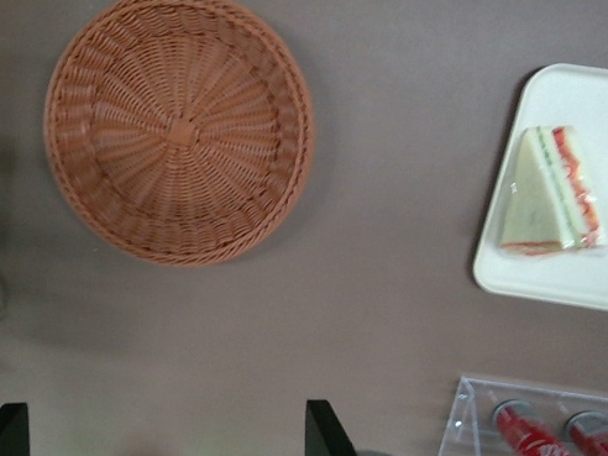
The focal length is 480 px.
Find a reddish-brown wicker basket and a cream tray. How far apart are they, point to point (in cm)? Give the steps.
Reddish-brown wicker basket: at (178, 125), depth ≈ 54.8 cm
Cream tray: at (580, 99), depth ≈ 52.0 cm
Offset in the image plane ≈ 44.2 cm
Depth offset = 54.8 − 52.0 = 2.8 cm
Total distance = √(offset in the image plane² + depth offset²) = √(44.2² + 2.8²) = 44.3 cm
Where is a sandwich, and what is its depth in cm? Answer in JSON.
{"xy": [549, 190], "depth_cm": 48.5}
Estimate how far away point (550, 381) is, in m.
0.61
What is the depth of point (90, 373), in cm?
66.3
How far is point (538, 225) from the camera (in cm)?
49.5
